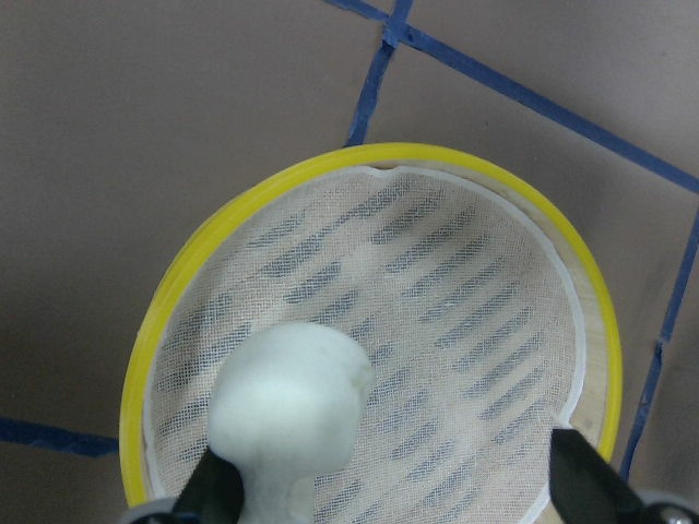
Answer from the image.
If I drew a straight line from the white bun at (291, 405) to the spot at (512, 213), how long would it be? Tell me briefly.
I'd say 5.8 inches.
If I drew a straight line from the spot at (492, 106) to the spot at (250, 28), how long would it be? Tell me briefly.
I'd say 5.3 inches.
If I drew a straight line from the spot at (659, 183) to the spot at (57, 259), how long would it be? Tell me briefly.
I'd say 13.6 inches.
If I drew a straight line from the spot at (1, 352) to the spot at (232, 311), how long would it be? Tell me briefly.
I'd say 3.9 inches.
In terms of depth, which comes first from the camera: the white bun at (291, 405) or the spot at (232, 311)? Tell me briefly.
I'd say the white bun at (291, 405).
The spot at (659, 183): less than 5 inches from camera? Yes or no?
No.
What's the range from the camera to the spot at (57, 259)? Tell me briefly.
The camera is 8.7 inches from the spot at (57, 259).
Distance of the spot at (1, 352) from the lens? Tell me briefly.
Its depth is about 8.5 inches.
